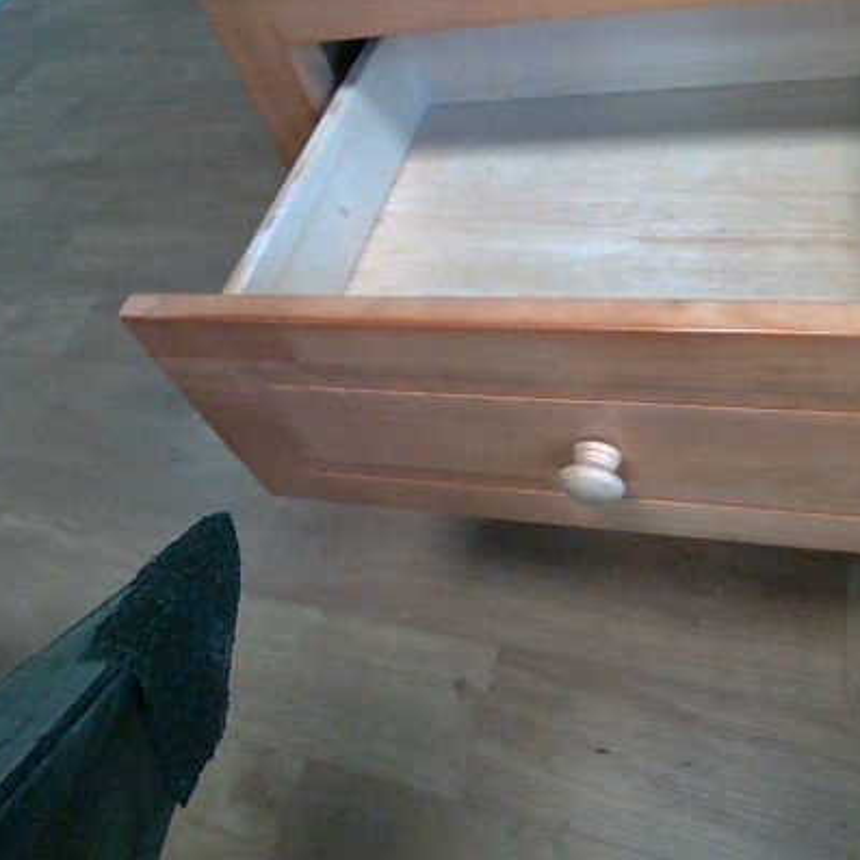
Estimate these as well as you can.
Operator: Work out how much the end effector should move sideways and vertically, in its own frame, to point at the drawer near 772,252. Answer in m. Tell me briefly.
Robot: Move 0.124 meters right and 0.100 meters down.
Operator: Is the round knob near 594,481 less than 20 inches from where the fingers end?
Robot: Yes
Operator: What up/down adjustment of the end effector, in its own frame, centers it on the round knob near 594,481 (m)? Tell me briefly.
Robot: Move 0.133 meters down.
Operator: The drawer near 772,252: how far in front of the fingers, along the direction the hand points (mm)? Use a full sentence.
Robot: Depth-wise, along the approach, the drawer near 772,252 lies in front of the fingers by 315 millimeters.
